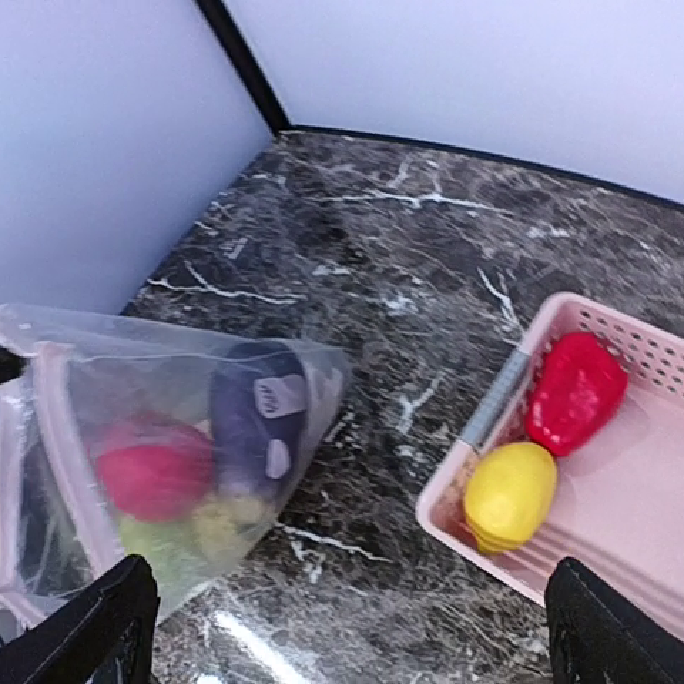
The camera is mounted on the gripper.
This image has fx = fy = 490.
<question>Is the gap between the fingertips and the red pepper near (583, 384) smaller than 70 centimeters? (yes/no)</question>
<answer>Yes.</answer>
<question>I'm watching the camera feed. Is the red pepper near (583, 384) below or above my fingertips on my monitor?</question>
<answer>Above.</answer>
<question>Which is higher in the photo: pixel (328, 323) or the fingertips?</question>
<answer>Pixel (328, 323).</answer>
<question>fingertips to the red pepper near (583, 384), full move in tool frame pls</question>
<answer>Right by 17.1 centimeters, then down by 8.3 centimeters, then forward by 22.5 centimeters.</answer>
